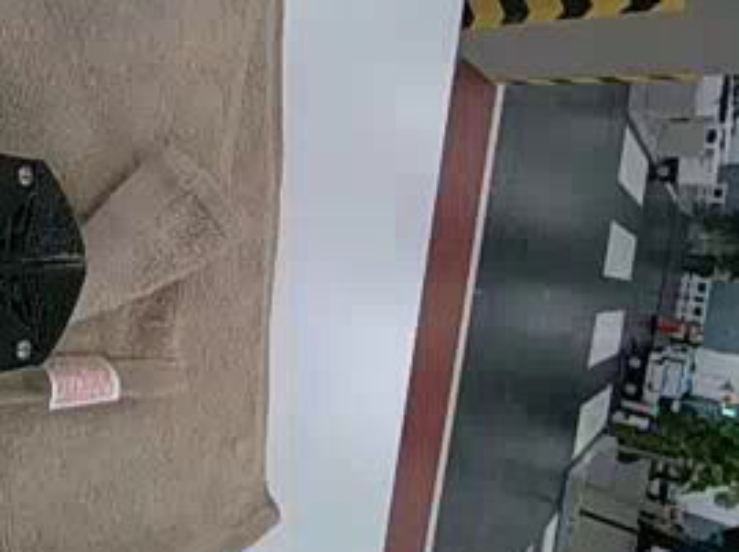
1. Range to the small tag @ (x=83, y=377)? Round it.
9in.
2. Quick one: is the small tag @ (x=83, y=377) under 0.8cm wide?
No.
